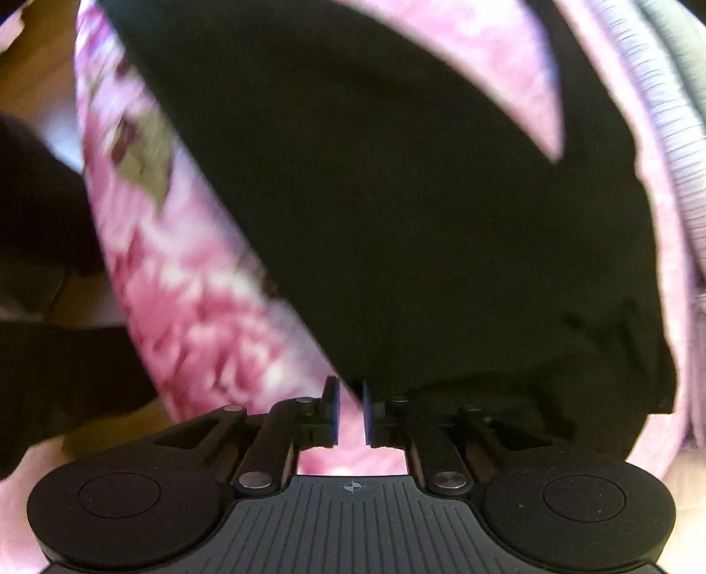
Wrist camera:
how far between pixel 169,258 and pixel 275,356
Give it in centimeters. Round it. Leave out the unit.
9
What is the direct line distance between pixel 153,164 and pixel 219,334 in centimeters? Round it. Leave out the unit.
12
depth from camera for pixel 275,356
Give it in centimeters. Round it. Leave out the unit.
21
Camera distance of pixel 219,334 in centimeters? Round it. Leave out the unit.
19
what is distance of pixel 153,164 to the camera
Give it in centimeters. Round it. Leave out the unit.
17
